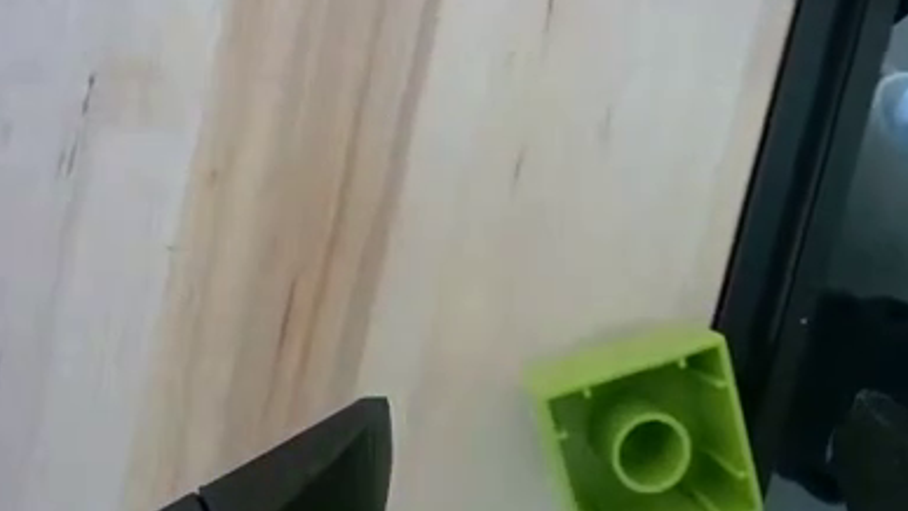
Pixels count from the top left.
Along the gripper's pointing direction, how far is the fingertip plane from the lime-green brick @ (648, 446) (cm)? Roughly 1.7 cm.
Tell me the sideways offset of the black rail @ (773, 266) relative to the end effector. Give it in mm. My estimate is 35 mm right.
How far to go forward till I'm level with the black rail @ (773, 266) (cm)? That'd be 4.5 cm.
